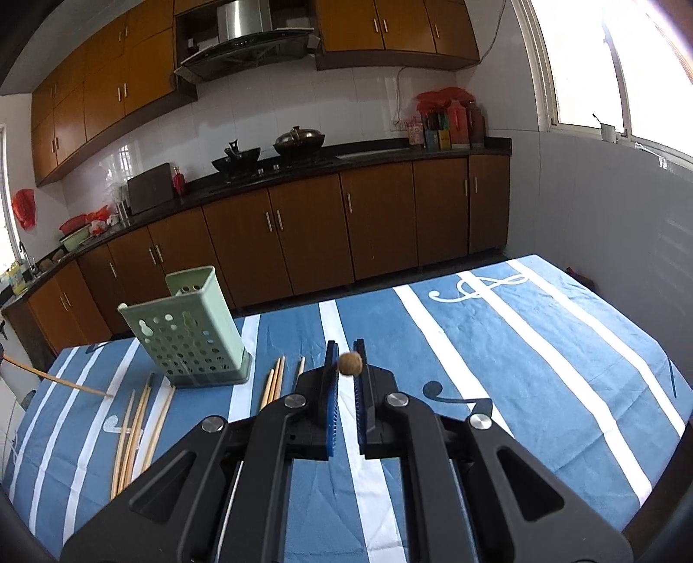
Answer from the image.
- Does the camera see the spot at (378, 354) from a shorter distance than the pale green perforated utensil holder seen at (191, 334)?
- no
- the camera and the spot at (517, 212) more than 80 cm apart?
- yes
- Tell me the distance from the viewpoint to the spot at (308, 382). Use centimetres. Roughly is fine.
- 9 cm
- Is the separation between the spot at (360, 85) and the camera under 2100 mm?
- yes
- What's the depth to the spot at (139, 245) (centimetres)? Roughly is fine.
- 120 cm
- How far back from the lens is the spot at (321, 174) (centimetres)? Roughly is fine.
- 126 cm
